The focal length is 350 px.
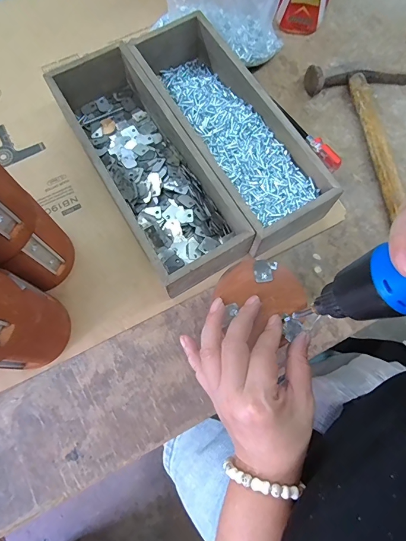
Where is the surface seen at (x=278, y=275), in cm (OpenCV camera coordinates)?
(6.4, 0.4, 29.8)

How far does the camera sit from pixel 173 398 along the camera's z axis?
1.185ft

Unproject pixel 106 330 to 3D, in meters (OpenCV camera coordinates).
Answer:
(-0.103, 0.064, 0.372)

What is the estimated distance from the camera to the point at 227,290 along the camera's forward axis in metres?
0.295

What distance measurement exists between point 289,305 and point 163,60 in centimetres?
35.3

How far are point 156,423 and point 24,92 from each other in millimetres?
442

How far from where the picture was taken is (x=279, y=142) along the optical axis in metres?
0.388

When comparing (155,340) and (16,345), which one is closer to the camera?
(16,345)

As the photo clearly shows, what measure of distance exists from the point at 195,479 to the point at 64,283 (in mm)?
269

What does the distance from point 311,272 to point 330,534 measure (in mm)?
266

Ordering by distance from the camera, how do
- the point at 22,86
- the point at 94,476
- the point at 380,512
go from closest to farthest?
the point at 380,512, the point at 94,476, the point at 22,86

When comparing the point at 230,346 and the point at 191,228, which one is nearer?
the point at 230,346

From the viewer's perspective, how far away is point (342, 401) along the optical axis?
0.335 meters

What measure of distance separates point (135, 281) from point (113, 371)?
98 millimetres

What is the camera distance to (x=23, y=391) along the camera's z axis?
36.3cm

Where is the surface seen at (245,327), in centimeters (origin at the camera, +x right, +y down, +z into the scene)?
(3.2, 4.3, 26.1)

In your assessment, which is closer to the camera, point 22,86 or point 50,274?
point 50,274

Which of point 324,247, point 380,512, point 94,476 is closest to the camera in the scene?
point 380,512

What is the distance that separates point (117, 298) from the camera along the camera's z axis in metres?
0.383

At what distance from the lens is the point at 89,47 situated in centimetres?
48.1

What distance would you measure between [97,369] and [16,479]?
0.406 ft

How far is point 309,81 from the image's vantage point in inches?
17.99

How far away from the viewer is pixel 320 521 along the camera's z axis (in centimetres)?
18.9
